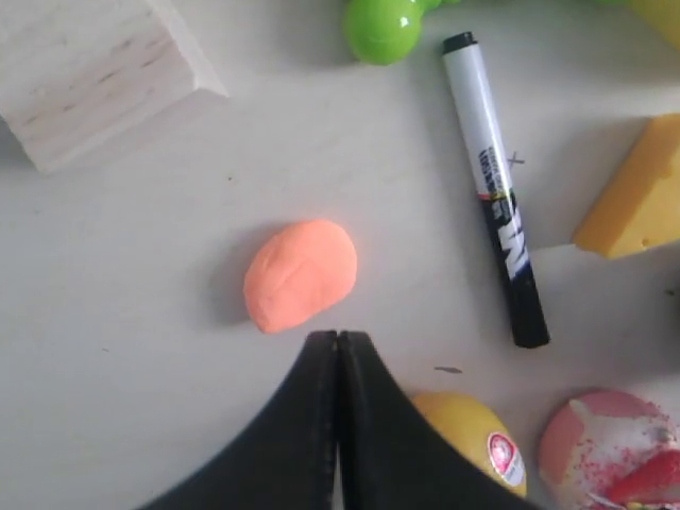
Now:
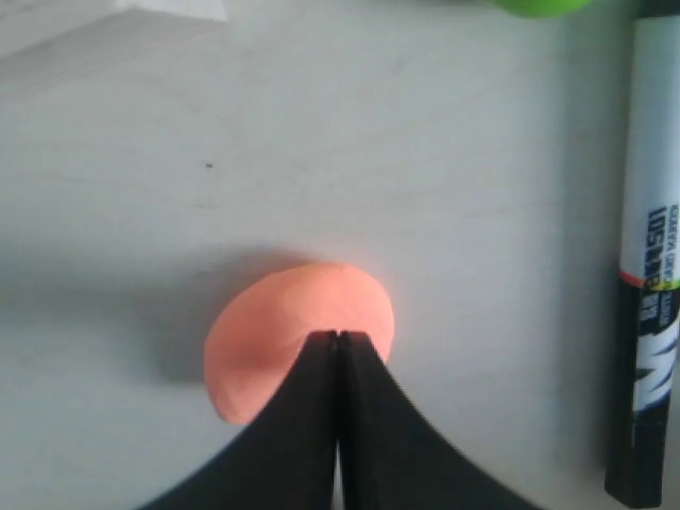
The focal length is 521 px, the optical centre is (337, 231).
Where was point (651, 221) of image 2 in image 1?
[481, 159]
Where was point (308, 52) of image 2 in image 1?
[275, 104]
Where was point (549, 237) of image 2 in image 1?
[435, 184]
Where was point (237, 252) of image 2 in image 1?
[253, 227]
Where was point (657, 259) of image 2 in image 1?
[491, 180]
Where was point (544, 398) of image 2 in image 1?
[461, 290]
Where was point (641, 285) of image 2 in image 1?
[488, 197]
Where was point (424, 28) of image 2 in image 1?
[335, 80]
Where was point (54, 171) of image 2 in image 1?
[140, 197]
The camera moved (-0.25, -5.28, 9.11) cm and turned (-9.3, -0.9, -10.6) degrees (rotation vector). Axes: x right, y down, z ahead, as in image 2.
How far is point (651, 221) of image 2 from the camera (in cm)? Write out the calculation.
Match in image 1: (481, 159)
Lens distortion: small
With the camera's turn undone = (481, 159) rotated by (9.3, 0.9, 10.6) degrees = (514, 100)
Parallax in x = 514 - 651 = -137 px
Pixels from centre = 514 - 337 = 177 px
Depth = (focal length · move right - pixels from centre · move ahead) / parallax = (521 · (-0.25) - 177 · 9.11) / (-137) = (-130.25 - 1612.47) / (-137) = -1742.72 / (-137) = 12.7 cm
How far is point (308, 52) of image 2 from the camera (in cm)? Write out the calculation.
Match in image 1: (275, 104)
Lens distortion: small
With the camera's turn undone = (275, 104) rotated by (9.3, 0.9, 10.6) degrees = (314, 1)
Parallax in y = 1 - 52 = -51 px
Pixels from centre = 1 - 231 = -230 px
Depth = (focal length · move down - pixels from centre · move ahead) / parallax = (521 · (-5.28) - (-230) · 9.11) / (-51) = (-2750.88 - (-2095.3)) / (-51) = -655.58 / (-51) = 12.9 cm
